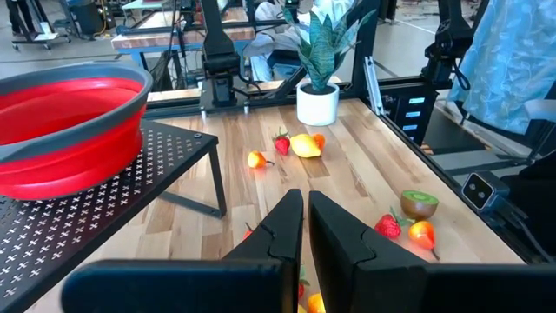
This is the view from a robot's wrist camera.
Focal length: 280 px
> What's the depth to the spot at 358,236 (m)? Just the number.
0.069
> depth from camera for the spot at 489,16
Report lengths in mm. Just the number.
2271
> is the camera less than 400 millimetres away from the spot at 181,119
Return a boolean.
False
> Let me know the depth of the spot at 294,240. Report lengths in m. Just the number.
0.067
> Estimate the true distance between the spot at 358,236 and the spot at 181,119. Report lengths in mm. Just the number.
710
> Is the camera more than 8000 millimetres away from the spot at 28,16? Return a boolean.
False
